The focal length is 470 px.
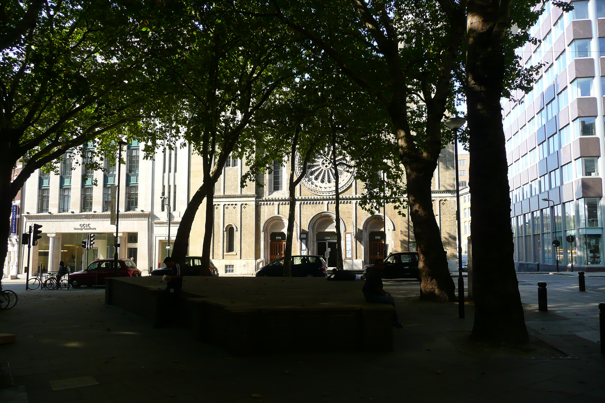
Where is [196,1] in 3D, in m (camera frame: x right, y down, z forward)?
(-2.53, -4.79, 11.13)

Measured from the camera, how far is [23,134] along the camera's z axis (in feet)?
65.8

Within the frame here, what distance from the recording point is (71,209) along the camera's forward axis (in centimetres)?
4516

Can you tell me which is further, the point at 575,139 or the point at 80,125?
the point at 575,139

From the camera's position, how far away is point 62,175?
1806 inches

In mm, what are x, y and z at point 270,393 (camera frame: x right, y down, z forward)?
(-357, 2152, 5203)

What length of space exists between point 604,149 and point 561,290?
20617 millimetres

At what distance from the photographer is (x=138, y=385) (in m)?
5.56

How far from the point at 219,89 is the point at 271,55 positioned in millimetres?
2461

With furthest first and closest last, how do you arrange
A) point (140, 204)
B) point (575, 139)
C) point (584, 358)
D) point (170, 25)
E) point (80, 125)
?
1. point (140, 204)
2. point (575, 139)
3. point (80, 125)
4. point (170, 25)
5. point (584, 358)

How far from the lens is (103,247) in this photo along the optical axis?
45.5 metres

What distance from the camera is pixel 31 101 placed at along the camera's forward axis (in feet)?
51.0

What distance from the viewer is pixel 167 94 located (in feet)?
57.3

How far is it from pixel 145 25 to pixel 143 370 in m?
11.7

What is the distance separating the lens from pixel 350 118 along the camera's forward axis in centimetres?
2103

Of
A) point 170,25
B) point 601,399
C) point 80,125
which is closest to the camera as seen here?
point 601,399

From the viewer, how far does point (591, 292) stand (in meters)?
17.5

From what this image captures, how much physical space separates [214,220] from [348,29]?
29114 mm

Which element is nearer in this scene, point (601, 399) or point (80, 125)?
point (601, 399)

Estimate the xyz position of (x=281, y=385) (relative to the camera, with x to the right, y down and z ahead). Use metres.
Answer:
(-0.25, 2.18, 5.52)

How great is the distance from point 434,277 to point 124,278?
9919 mm

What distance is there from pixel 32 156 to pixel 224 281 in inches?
345
